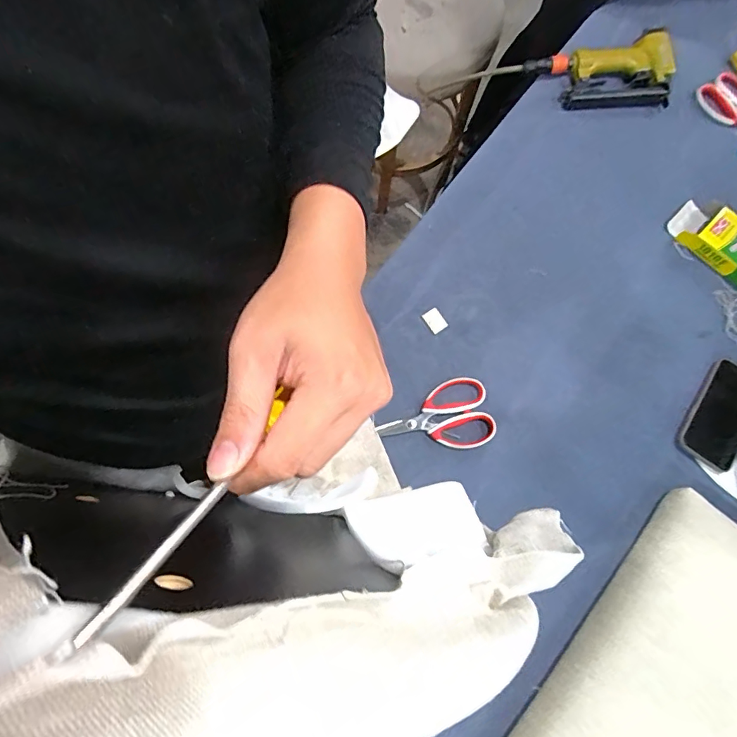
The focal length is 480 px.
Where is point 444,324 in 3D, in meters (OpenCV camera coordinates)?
(0.115, -0.067, 0.734)

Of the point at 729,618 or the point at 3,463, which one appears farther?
the point at 729,618

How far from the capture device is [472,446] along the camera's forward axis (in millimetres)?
680

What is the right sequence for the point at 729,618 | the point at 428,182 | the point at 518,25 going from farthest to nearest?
1. the point at 518,25
2. the point at 428,182
3. the point at 729,618

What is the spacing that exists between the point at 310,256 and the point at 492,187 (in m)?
0.665

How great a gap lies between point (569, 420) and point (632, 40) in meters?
0.748

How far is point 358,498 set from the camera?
1.723ft

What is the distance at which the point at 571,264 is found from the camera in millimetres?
795

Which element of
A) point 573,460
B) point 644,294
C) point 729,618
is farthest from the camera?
point 644,294

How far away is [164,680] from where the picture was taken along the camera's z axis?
159 mm

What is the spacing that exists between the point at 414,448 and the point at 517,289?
1.004 feet

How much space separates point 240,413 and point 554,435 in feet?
1.866

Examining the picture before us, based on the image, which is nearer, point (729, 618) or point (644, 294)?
point (729, 618)

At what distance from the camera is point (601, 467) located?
0.677m

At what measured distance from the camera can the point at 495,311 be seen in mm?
748

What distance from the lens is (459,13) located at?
1.144 metres

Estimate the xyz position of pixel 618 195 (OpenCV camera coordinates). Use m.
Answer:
(0.438, -0.304, 0.846)

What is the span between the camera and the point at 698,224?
0.804 metres

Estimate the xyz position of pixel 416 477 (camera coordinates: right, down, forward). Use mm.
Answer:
(66, 150, 662)

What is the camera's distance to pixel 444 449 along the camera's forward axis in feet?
2.210

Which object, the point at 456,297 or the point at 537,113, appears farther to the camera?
the point at 537,113

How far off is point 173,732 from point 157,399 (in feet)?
0.792

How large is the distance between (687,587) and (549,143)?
0.718 metres
